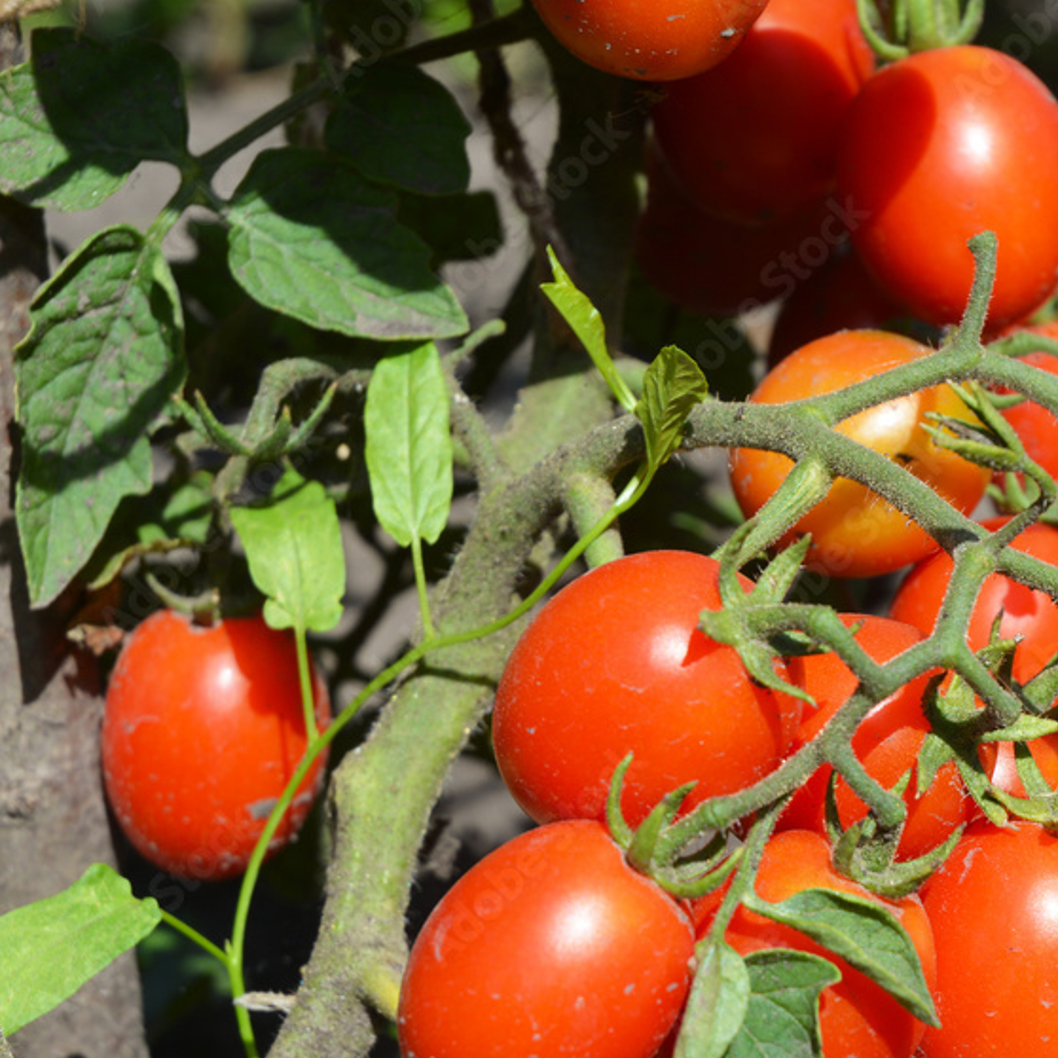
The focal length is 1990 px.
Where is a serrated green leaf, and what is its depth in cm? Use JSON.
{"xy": [91, 397], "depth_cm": 36.5}
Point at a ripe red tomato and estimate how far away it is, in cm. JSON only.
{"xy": [844, 1030], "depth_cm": 30.2}
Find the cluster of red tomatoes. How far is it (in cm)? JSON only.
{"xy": [975, 930], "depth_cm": 31.1}
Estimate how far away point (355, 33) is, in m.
0.413
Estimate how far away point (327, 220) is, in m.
0.375
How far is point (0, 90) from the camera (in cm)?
35.4
